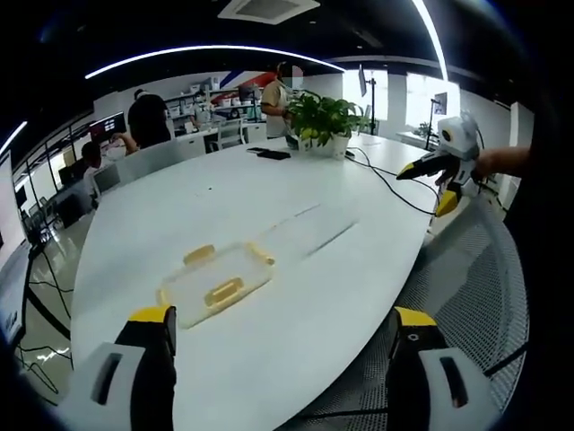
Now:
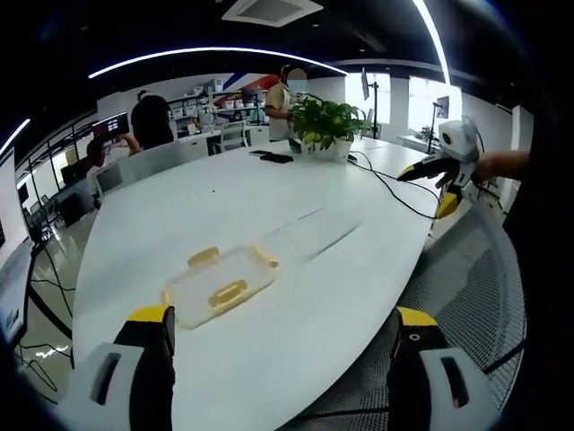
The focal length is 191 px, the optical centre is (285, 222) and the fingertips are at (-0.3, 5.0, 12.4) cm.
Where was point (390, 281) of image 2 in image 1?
[389, 278]
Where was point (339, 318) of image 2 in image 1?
[336, 315]
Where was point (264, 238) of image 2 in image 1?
[261, 235]
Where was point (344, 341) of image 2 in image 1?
[342, 339]
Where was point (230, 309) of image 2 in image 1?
[227, 307]
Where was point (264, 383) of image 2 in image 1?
[259, 381]
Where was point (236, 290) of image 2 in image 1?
[232, 288]
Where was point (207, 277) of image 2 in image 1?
[204, 274]
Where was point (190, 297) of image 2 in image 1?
[186, 295]
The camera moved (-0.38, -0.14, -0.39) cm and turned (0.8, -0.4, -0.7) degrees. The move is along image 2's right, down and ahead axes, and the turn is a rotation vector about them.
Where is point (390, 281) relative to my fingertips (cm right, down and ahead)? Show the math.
Match in image 1: (389, 278)
Lens distortion: too large to triangulate
Estimated depth ≈ 27.1 cm
Right of the camera ≈ 17.6 cm
Down from the camera ≈ 9.9 cm
From the fingertips = (right, down, depth) - fingertips = (17.6, 9.9, 27.1) - (-0.3, 5.0, 12.4) = (17.9, 4.9, 14.7) cm
Between the fingers? no
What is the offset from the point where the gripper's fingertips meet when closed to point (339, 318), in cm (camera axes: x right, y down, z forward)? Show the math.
Match in image 1: (336, 315)
Lens distortion: too large to triangulate
Estimated depth ≈ 22.7 cm
Right of the camera ≈ 7.4 cm
Down from the camera ≈ 13.0 cm
From the fingertips = (right, down, depth) - fingertips = (7.4, 13.0, 22.7) - (-0.3, 5.0, 12.4) = (7.7, 8.0, 10.3) cm
Between the fingers? no
